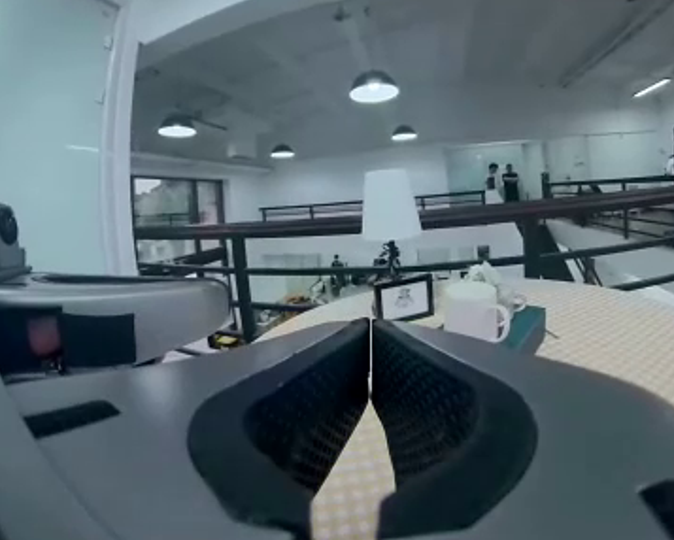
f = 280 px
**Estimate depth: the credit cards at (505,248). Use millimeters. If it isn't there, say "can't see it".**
can't see it

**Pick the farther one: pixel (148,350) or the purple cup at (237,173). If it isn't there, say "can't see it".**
can't see it

